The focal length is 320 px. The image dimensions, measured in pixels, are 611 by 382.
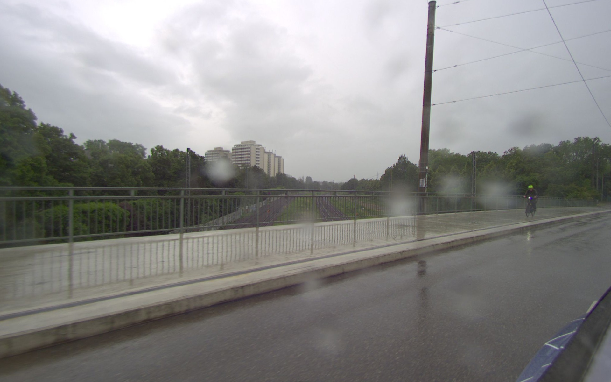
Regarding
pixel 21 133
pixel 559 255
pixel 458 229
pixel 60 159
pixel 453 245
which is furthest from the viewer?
pixel 60 159

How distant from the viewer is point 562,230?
12881 mm

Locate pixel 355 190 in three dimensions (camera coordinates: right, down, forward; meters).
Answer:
(2.22, 0.14, 13.07)

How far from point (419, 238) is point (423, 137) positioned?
1017 cm

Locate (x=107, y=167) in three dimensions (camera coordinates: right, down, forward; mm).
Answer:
(-34219, -3340, 55736)

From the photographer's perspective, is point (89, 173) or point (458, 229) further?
point (89, 173)

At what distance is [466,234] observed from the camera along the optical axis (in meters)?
9.78

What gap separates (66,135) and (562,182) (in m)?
86.1

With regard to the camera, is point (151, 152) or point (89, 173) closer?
point (89, 173)

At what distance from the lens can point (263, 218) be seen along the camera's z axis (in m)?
10.2

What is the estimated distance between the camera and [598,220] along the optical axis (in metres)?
18.0

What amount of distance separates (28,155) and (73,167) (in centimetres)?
1089

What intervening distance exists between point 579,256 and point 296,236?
674cm

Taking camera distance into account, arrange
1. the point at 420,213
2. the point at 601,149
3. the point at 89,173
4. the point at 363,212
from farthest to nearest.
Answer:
the point at 601,149 > the point at 89,173 > the point at 420,213 > the point at 363,212

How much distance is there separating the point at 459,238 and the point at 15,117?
40681 mm

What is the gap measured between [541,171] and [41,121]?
89146 millimetres

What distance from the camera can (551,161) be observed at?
68.8 m

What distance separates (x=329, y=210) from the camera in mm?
12138

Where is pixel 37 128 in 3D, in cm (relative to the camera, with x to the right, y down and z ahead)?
(-3084, -660, 3690)

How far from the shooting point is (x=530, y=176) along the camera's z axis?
63.7m

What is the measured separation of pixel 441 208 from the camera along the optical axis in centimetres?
1816

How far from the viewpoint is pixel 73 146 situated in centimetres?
4375

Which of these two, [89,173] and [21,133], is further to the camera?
[89,173]
